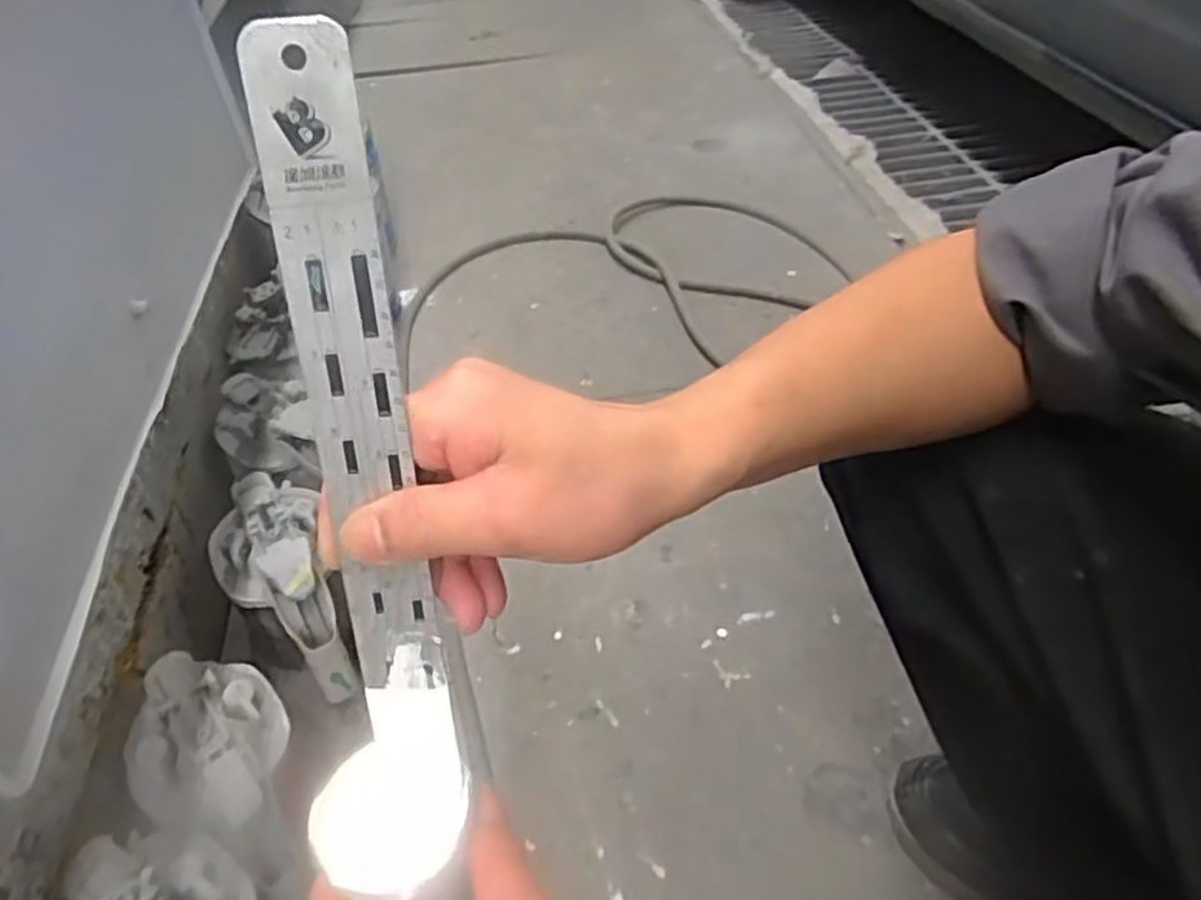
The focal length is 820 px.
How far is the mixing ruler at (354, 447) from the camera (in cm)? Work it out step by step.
Edge pixels: (285, 16), (433, 743)
Real span ≈ 25.6 cm
Apparent span = sqrt((433 - 285)^2 + (743 - 16)^2) = 742 px
Distance from the camera = focal length * real span / apparent span = 820 * 25.6 / 742 = 28.3 cm
